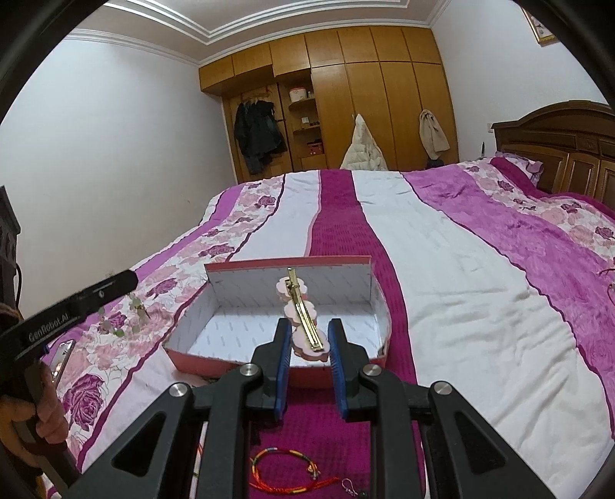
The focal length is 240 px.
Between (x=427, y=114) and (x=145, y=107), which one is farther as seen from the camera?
(x=427, y=114)

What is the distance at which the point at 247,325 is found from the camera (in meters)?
0.35

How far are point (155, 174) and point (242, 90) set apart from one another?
1930 mm

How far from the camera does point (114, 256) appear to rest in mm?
1310

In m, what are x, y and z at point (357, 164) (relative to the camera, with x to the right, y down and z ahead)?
(0.520, -1.075, 2.269)

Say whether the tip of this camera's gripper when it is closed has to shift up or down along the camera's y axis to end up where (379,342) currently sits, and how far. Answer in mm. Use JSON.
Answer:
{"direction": "down", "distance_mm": 60}

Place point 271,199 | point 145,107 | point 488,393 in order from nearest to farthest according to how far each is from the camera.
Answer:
1. point 488,393
2. point 271,199
3. point 145,107

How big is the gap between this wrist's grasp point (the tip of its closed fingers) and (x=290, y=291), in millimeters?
25

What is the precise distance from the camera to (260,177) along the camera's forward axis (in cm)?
310.8

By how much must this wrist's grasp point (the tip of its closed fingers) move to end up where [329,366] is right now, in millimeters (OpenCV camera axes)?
(19, 58, 80)

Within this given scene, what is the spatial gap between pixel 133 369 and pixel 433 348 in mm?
431

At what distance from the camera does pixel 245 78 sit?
2.21 m

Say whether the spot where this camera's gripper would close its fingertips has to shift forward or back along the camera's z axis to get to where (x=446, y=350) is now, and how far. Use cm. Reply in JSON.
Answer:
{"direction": "forward", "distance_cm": 10.7}

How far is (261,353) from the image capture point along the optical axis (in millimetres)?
86

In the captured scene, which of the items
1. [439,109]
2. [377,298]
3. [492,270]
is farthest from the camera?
[439,109]

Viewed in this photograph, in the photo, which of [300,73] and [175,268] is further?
[300,73]

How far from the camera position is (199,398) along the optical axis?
0.06 metres

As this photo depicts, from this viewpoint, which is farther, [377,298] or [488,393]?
[377,298]

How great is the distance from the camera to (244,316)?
372 millimetres

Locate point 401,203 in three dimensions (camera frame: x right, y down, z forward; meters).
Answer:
(0.390, -0.263, 0.906)

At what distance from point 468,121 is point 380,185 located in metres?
1.79

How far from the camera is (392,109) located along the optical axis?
6.717ft

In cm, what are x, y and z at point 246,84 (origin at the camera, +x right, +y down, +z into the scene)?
(-82.3, -246.2, 240.7)

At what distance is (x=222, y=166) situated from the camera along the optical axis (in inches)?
111.49

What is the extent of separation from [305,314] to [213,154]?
3141 mm

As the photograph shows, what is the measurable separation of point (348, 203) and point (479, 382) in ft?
3.09

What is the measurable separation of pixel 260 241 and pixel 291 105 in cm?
265.3
